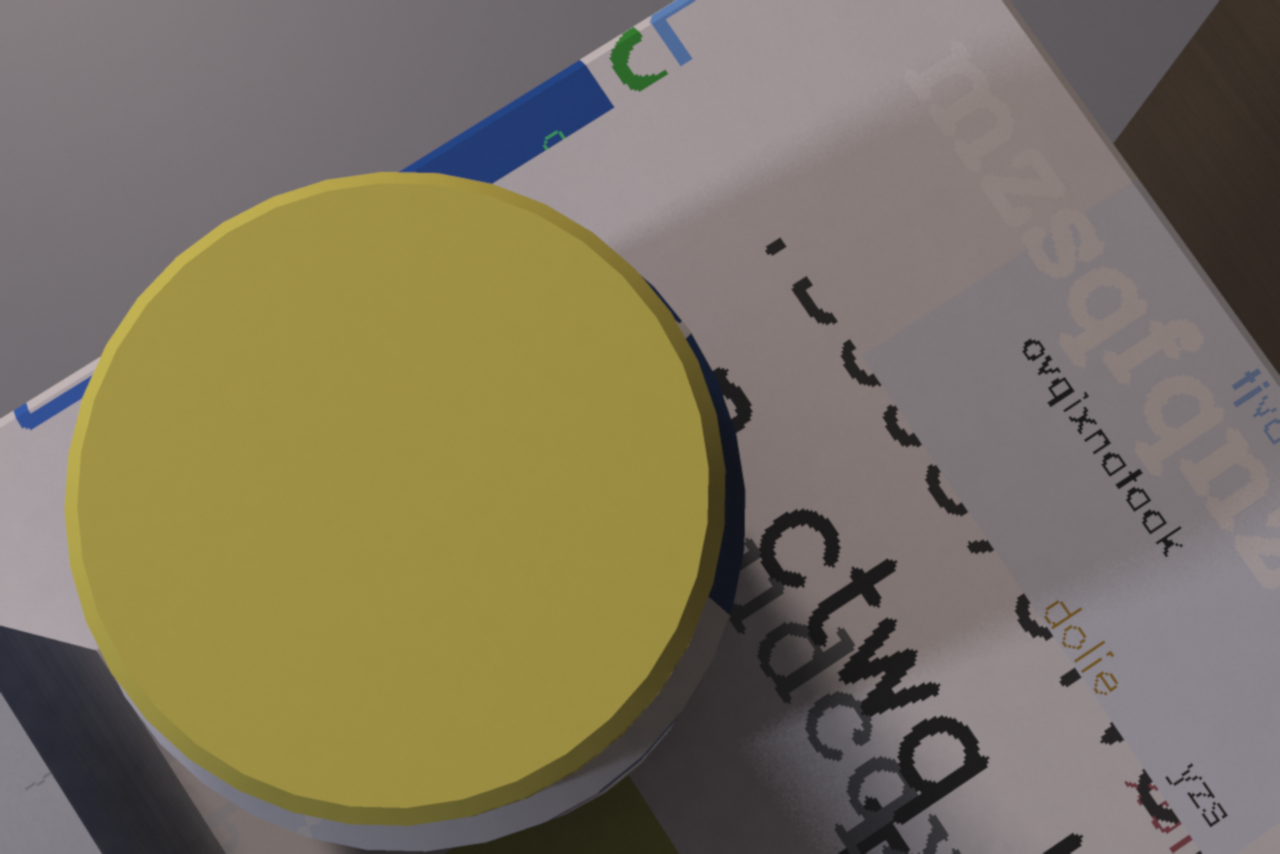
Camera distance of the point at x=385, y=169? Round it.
About 106 cm
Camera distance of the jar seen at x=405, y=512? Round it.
About 24 cm
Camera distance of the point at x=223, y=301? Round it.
About 24 cm
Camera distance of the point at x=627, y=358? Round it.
About 24 cm
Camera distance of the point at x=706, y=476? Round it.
About 24 cm
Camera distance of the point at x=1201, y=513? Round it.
About 35 cm
